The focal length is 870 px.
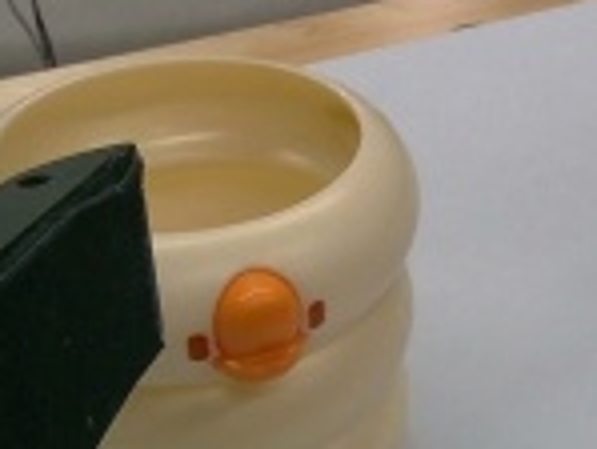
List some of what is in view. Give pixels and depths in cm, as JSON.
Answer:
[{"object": "pot", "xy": [250, 262], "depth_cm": 16.8}]

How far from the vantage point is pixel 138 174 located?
0.319 feet

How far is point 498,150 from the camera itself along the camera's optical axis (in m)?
0.380

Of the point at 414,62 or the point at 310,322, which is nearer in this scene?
the point at 310,322

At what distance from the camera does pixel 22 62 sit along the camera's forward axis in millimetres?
2055

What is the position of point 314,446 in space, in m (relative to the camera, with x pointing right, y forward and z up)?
(0.005, 0.204, -0.050)

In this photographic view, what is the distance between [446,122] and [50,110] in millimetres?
223

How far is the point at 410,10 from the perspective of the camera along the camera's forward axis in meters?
0.560

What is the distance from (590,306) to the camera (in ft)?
0.961

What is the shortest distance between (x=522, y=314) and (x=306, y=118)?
0.112m

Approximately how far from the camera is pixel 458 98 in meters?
0.422

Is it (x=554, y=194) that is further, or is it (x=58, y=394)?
(x=554, y=194)

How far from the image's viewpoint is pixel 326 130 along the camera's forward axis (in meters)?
0.228

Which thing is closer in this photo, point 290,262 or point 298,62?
point 290,262

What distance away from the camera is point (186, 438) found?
190 millimetres

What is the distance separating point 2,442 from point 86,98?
0.533ft

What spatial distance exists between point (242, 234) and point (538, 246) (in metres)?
0.183

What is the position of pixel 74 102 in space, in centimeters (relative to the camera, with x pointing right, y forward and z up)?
(-5.3, 22.6, 3.0)
